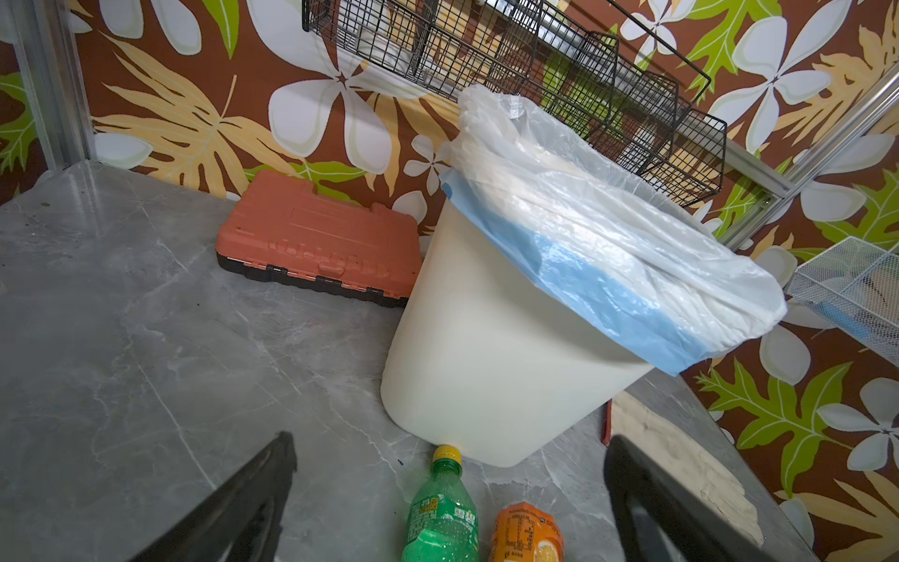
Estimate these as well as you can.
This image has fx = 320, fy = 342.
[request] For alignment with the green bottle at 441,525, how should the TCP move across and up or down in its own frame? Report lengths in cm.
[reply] left 0.3 cm, down 18.9 cm
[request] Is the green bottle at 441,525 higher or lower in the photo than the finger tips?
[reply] lower
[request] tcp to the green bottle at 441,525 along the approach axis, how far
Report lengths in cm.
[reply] 8.0 cm
